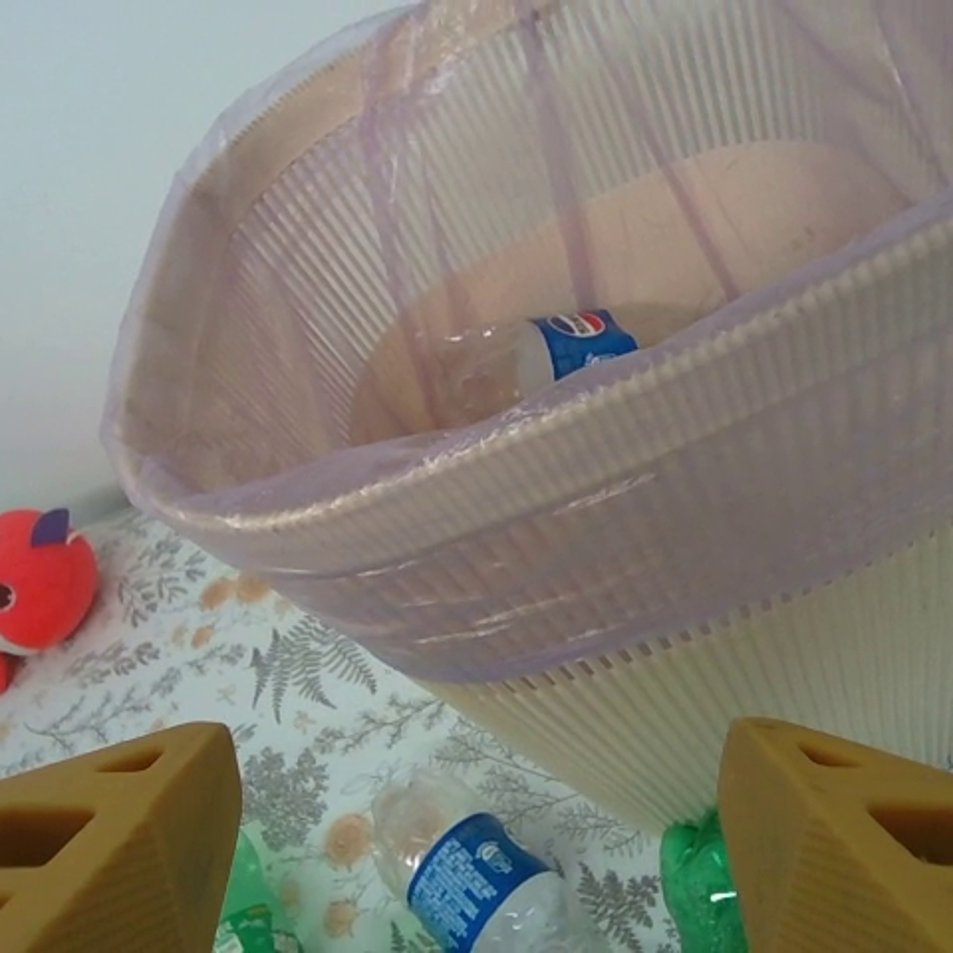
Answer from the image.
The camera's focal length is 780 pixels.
Prompt: From the gripper's fingertips, what is the position of the green bottle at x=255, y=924, in cm? Axes: x right, y down, z forward.
Response: (-10.7, 18.4, 28.3)

Prompt: Determine the vector, in cm, from the camera's origin to the label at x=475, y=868, with components along x right, y down, z forward.
Response: (0.0, 17.1, 33.9)

